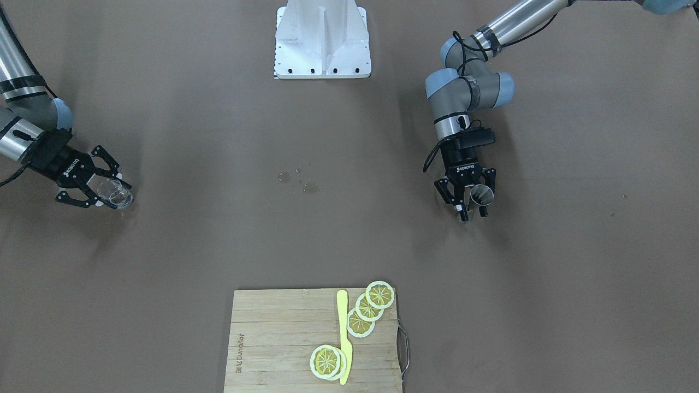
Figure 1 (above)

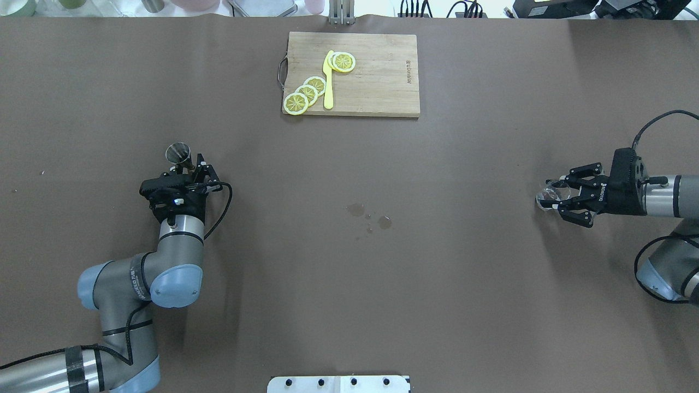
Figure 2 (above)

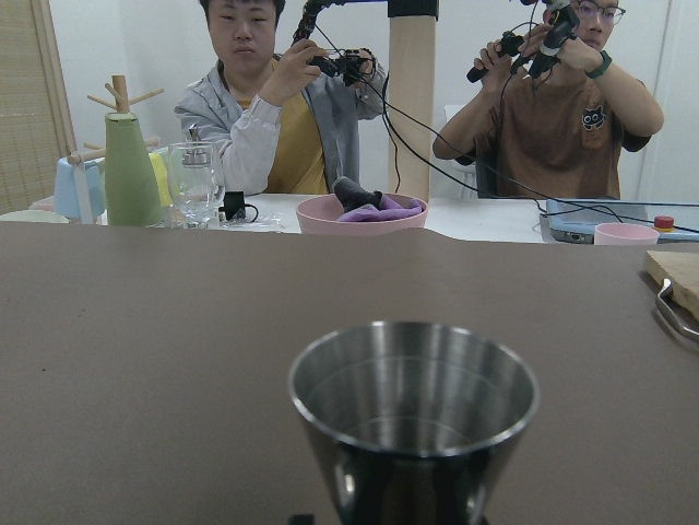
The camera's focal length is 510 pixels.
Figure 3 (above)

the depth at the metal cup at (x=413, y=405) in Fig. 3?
0.121 m
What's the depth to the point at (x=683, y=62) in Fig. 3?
2.061 m
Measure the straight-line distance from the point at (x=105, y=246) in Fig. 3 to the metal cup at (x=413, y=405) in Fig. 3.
0.530 m
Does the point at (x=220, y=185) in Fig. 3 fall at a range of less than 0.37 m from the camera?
No
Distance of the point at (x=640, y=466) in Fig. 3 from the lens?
0.234 m
